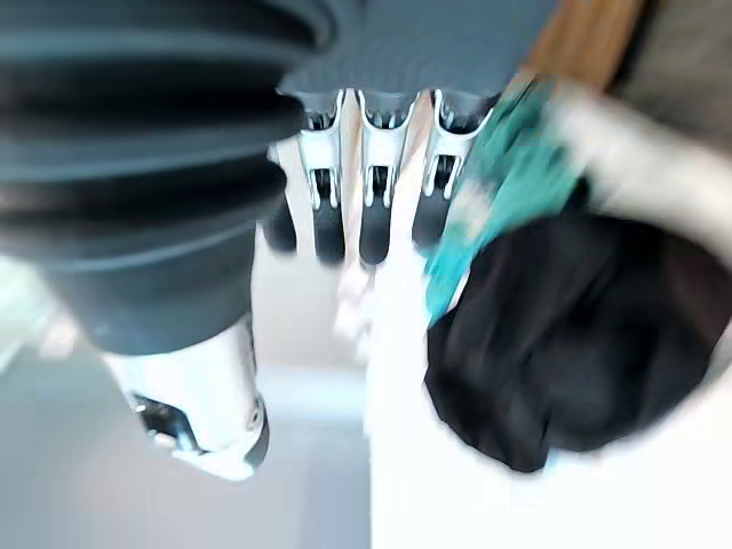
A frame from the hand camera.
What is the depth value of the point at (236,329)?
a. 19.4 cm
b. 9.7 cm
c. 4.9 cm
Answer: b.
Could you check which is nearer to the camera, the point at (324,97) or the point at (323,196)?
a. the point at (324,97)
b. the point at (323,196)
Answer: a.
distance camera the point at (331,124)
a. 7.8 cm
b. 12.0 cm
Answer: b.
